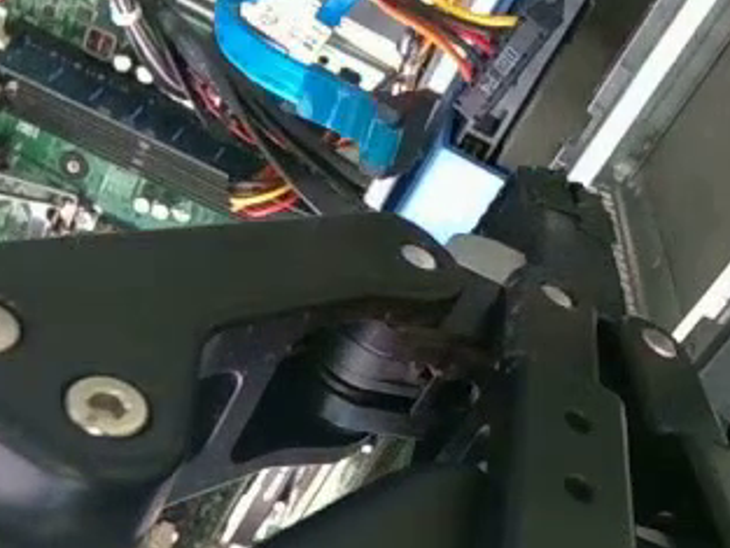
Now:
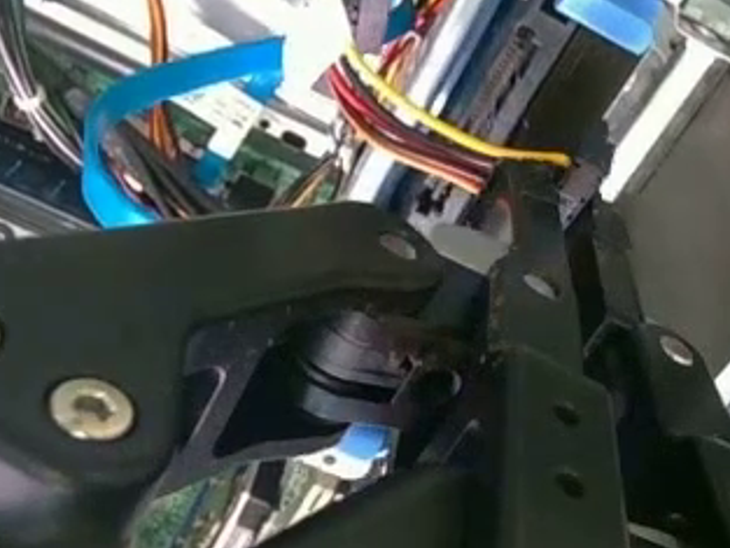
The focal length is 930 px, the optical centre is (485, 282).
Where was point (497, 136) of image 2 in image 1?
[566, 16]
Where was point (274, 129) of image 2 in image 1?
[332, 65]
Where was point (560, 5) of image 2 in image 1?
out of view
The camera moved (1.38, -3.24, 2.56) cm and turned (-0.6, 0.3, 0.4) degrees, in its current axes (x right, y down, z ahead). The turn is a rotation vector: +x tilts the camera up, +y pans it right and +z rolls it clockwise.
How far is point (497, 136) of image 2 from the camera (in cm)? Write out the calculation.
In image 1: (566, 16)
Lens distortion: small
Corrected for the turn = (566, 16) rotated by (0.6, -0.3, -0.4) degrees = (559, 5)
Disparity in y = 5 - 136 = -131 px
Pixels from centre = 5 - 282 = -277 px
Depth = (focal length * move down - pixels from centre * move ahead) / disparity = (930 * (-3.24) - (-277) * 2.56) / (-131) = (-3013.2 - (-709.12)) / (-131) = -2304.08 / (-131) = 17.6 cm
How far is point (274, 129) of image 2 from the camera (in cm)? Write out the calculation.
In image 1: (332, 65)
Lens distortion: small
Corrected for the turn = (332, 65) rotated by (0.6, -0.3, -0.4) degrees = (325, 56)
Disparity in y = 56 - 129 = -73 px
Pixels from centre = 56 - 282 = -226 px
Depth = (focal length * move down - pixels from centre * move ahead) / disparity = (930 * (-3.24) - (-226) * 2.56) / (-73) = (-3013.2 - (-578.56)) / (-73) = -2434.64 / (-73) = 33.4 cm
